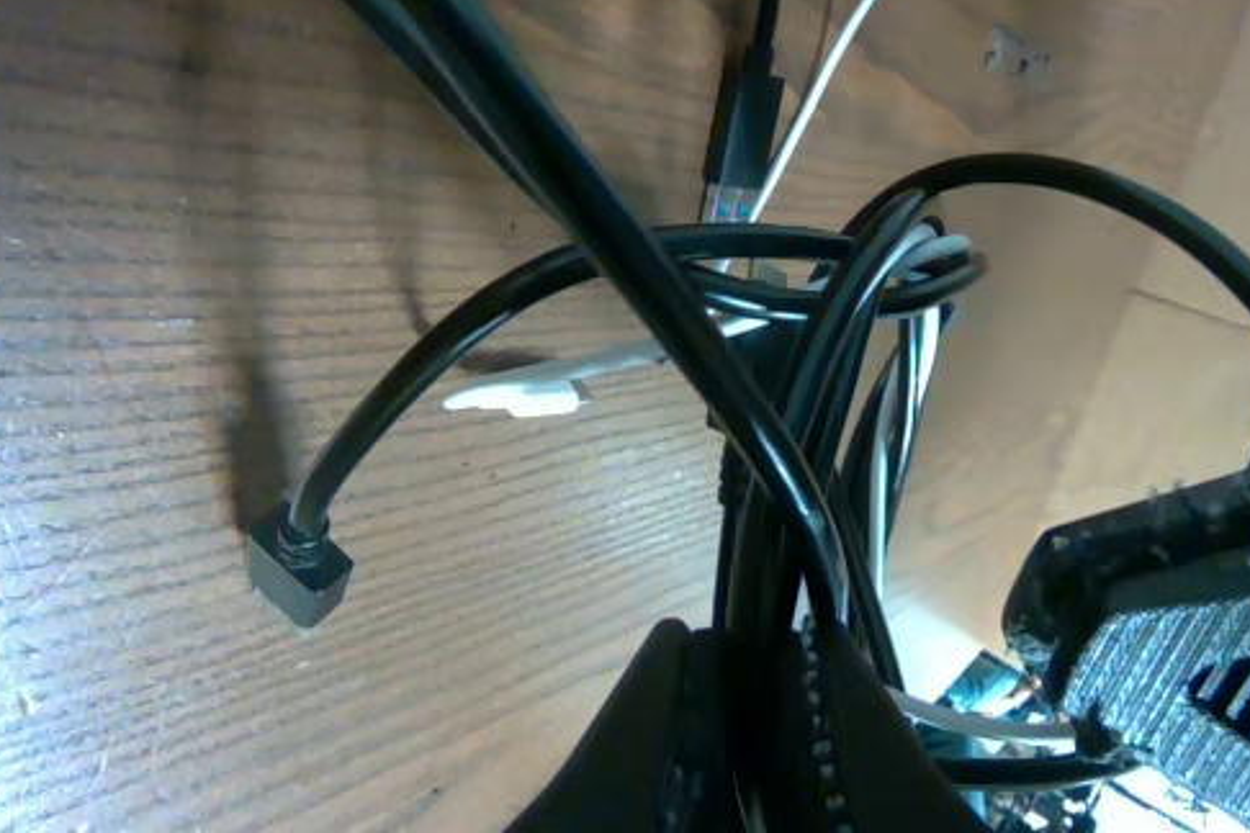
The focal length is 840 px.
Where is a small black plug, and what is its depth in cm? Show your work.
Pixel: (297, 574)
Opposite edges: (254, 528), (335, 603)
Apparent size = √((335 - 254)² + (603 - 528)²) = 110 px
Actual size ≈ 2.0 cm
Depth = focal length × actual size / apparent size = 840 × 2.0 / 110 = 15.3 cm
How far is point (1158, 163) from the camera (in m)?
0.660
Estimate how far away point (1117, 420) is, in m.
0.817
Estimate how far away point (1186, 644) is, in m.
0.087
